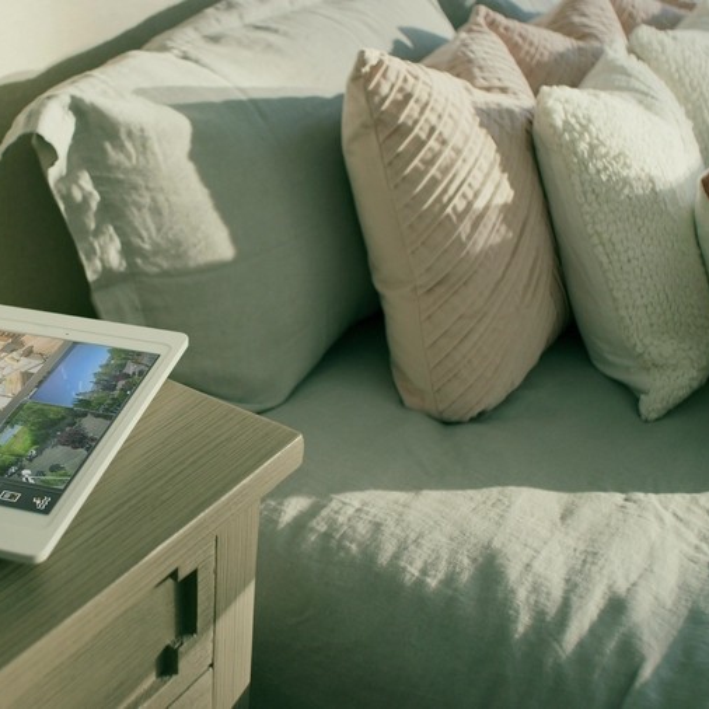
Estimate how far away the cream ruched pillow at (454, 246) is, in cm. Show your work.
Opposite edges: (384, 52), (466, 421)
Actual size ≈ 37.3 cm
Apparent size = √((466 − 384)² + (421 − 52)²) = 378 px
Focal length ≈ 1040 px
Distance from the camera = focal length × actual size ÷ apparent size = 1040 × 37.3 ÷ 378 = 102.6 cm
